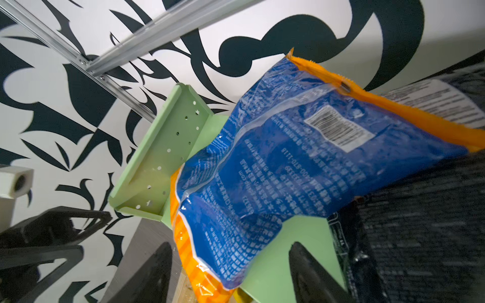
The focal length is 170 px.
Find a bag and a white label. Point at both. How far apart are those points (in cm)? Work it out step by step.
Bag: pixel (314, 142), depth ≈ 10.9 cm
White label: pixel (346, 134), depth ≈ 10.5 cm
Gap across the image ≈ 1.9 cm
Depth gap = 10.9 − 10.5 = 0.4 cm
Total distance = √(gap across the image² + depth gap²) = √(1.9² + 0.4²) = 1.9 cm
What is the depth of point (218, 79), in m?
0.407
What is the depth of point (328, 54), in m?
0.261
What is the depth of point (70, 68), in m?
0.537
